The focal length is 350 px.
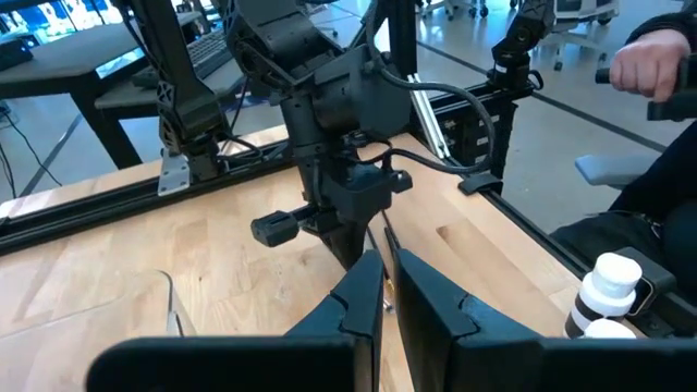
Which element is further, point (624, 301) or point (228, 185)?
point (228, 185)

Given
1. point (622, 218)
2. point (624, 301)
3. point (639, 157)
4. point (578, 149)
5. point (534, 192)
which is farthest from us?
point (578, 149)

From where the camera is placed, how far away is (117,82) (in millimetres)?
906

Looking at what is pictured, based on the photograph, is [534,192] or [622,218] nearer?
[622,218]

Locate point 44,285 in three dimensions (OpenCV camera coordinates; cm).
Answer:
(-40.8, 11.4, 46.3)

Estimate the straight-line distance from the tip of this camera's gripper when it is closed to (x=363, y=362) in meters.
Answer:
0.067

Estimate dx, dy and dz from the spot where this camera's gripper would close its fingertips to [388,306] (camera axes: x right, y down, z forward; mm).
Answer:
(28, 92, 257)

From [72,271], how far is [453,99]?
2.251ft

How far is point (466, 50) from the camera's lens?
3.307 meters

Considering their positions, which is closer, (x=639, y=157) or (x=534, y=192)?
(x=639, y=157)

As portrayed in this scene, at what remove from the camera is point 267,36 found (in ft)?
0.928

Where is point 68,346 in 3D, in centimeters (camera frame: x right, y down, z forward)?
(-31.0, 16.1, 38.2)

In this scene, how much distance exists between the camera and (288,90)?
290 mm

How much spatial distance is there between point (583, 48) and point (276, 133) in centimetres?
349.6

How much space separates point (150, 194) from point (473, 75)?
9.133 ft

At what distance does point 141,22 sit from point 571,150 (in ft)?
6.948

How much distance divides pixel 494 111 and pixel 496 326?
711mm

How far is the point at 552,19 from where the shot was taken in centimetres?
61.7

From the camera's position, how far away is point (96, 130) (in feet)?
3.005

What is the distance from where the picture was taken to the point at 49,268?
1.605 ft

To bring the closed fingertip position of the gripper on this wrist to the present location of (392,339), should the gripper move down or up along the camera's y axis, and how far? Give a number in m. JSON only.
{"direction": "down", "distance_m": 0.115}

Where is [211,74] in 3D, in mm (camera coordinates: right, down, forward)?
(-352, -316, 886)

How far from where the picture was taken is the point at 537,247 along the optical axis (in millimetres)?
400

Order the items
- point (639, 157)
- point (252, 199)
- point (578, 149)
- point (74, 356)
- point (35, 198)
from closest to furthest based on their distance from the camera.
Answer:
point (74, 356), point (252, 199), point (35, 198), point (639, 157), point (578, 149)

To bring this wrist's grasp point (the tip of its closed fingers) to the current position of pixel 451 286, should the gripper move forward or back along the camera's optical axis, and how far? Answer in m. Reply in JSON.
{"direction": "back", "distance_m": 0.032}

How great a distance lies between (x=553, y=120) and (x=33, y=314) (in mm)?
2559

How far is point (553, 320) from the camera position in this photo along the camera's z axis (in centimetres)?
32.9
